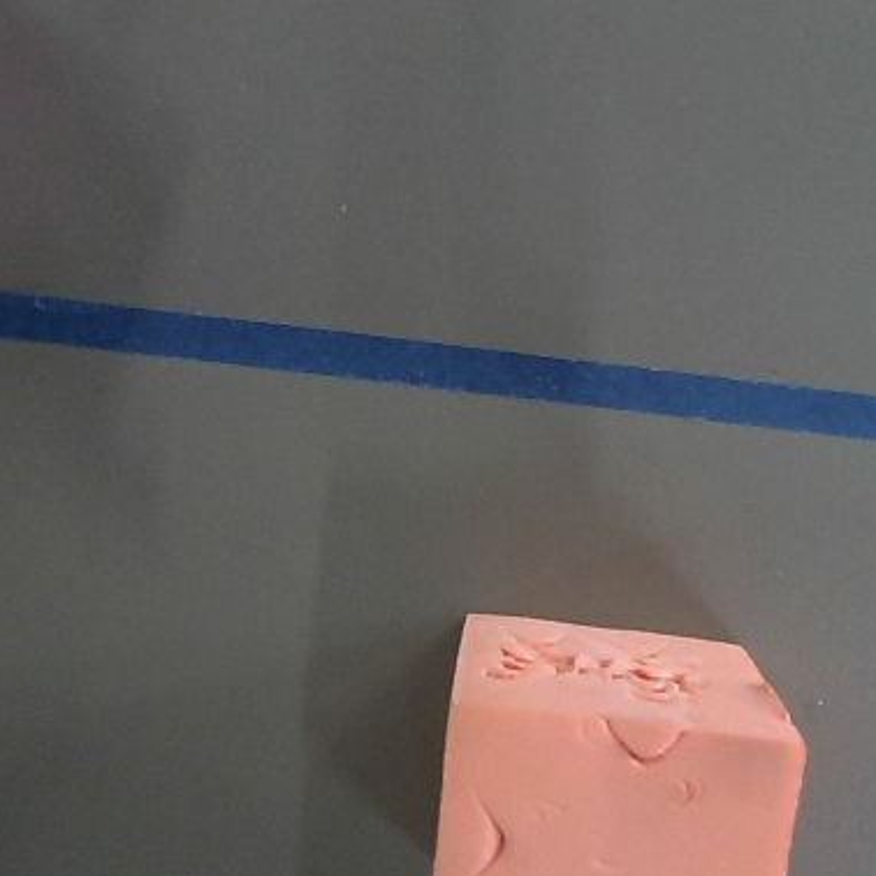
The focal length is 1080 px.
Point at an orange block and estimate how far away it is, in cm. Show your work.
Position in the image: (624, 768)
Edges: (444, 796), (792, 838)
Size in pixels = √((792 - 444)² + (838 - 796)²) = 351 px
Physical size ≈ 6.0 cm
Depth = focal length · physical size / size in pixels = 1080 · 6.0 / 351 = 18.5 cm
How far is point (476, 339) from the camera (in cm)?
23.2
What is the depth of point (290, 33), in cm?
22.5
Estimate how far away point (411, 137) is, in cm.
22.8
